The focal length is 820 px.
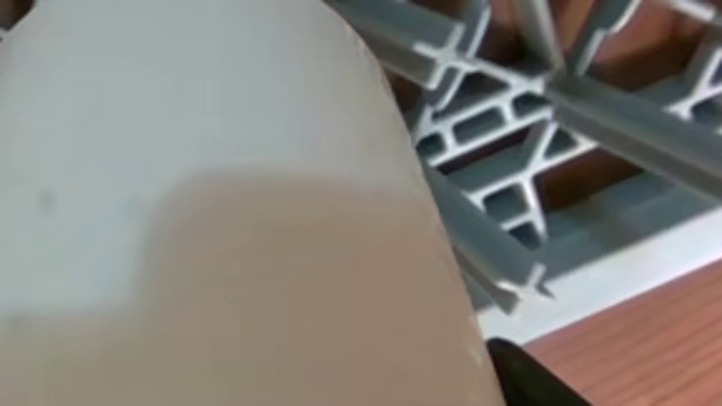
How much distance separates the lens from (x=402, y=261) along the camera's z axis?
0.087 m

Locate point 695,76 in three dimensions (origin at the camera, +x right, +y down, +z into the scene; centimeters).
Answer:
(9.7, -3.9, 26.7)

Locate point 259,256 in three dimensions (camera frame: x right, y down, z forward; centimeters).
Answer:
(-1.0, 0.5, 7.7)

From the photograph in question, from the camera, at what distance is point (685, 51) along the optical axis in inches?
10.90

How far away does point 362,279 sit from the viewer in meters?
0.081

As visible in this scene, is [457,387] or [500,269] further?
[500,269]

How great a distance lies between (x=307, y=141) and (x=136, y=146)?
0.060 feet

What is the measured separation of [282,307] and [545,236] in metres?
0.206

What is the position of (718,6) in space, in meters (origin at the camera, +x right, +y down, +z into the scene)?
(0.103, -0.059, 0.262)

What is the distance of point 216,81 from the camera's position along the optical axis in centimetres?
9.0

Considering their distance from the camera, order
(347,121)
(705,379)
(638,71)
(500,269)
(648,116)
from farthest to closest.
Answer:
1. (705,379)
2. (638,71)
3. (648,116)
4. (500,269)
5. (347,121)

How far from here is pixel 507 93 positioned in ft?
0.816

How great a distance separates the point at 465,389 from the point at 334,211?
2.1 centimetres

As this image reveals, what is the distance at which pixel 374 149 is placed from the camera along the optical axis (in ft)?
0.315

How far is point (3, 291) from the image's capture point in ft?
0.244

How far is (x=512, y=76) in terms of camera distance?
24.5 cm

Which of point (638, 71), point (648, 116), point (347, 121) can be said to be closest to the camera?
point (347, 121)

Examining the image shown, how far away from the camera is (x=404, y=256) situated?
0.088 metres

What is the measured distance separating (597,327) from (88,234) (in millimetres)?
259

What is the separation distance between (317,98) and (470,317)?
0.029 metres

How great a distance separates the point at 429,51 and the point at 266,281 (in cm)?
9.1

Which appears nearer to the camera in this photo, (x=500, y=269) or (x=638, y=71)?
(x=500, y=269)

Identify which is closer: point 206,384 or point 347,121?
point 206,384
